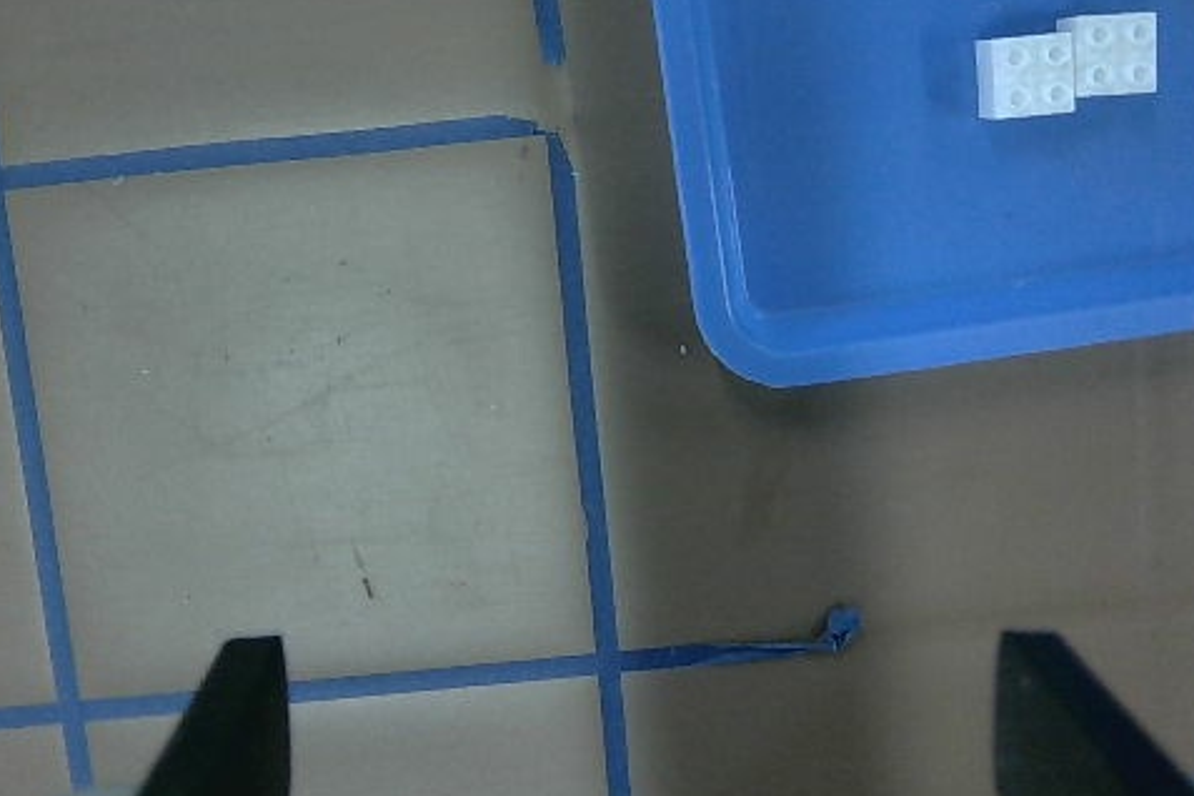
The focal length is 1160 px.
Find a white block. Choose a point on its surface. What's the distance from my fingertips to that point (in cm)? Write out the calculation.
Where the fingertips would meet: pixel (647, 646), depth ≈ 16.0 cm
White block: pixel (1027, 73), depth ≈ 46.2 cm
Ahead = object depth − fingertip depth = 46.2 − 16.0 = 30.2 cm
Right of the fingertips ≈ 17.4 cm
Down from the fingertips ≈ -12.0 cm
Total distance = √(ahead² + right² + down²) = √(30.2² + 17.4² + (-12.0)²) = 36.9 cm
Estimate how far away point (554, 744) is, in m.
0.518
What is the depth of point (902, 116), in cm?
48.4
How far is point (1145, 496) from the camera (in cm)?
50.4
